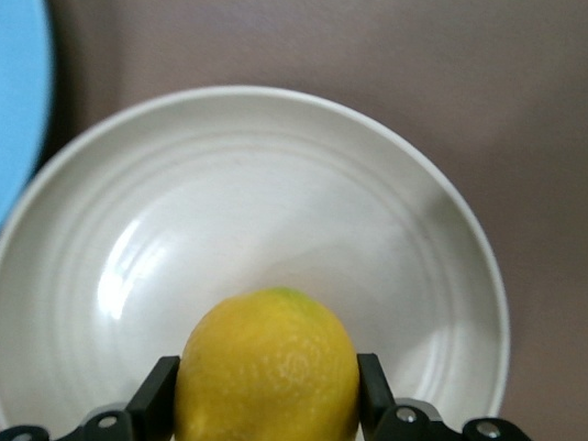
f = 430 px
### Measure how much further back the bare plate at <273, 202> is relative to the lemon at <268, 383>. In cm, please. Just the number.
4.3

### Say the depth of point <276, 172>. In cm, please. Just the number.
15.6

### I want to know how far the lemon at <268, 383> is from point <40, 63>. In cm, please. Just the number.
12.9

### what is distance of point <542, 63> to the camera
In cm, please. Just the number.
15.4

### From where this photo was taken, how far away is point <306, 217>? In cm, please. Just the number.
15.9

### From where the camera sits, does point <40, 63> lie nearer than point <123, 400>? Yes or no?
Yes

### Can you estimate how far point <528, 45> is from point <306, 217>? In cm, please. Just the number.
10.3

